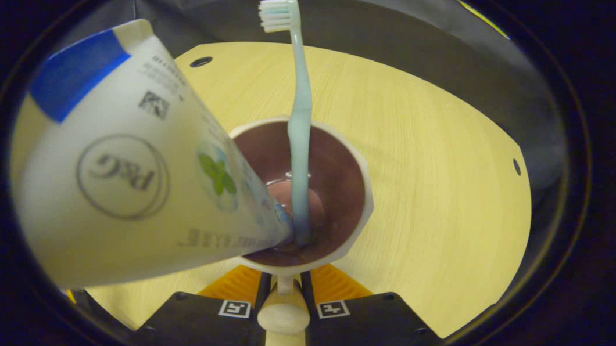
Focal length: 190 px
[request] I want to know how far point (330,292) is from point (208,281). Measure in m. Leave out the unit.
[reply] 0.133
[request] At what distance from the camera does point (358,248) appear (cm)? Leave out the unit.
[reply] 16.3
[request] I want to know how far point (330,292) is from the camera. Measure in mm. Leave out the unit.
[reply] 77
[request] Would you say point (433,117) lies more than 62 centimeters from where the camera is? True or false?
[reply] False
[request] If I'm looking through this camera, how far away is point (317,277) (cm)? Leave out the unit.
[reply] 9.3
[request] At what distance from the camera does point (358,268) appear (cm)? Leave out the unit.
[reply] 15.3
